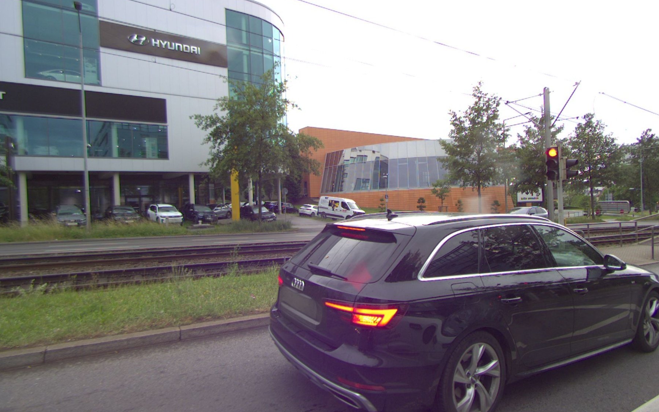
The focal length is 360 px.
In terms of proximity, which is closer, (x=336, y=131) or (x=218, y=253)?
(x=218, y=253)

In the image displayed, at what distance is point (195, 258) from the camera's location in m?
10.5

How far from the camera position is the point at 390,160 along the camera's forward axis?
64093 mm

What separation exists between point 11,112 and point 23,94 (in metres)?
1.51

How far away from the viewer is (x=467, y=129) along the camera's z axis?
40.1 m

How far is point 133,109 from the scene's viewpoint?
30.5m

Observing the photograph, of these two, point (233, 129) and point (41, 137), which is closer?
point (233, 129)

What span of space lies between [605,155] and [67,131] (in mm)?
62165

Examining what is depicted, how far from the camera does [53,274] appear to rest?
7461mm

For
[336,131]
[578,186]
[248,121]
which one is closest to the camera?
[248,121]

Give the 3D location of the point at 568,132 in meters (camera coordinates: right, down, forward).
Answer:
(33.83, -9.96, 51.09)

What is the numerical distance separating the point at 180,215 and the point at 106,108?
10.6 m

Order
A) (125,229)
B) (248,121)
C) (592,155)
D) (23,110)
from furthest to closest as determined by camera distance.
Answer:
1. (592,155)
2. (23,110)
3. (248,121)
4. (125,229)

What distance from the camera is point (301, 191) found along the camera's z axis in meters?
65.9

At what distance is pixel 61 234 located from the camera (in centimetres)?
1958

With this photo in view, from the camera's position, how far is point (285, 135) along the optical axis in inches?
968

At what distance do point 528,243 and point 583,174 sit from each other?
5609cm

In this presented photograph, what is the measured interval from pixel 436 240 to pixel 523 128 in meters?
48.9

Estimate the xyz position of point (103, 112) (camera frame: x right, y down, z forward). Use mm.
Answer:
(-18334, -7331, 29458)

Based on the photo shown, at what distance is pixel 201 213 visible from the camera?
2926 cm

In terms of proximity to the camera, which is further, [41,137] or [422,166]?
[422,166]

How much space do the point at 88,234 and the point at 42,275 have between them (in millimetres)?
14636

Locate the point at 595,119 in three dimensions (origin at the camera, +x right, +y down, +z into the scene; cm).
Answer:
(3630, -1140, 4917)
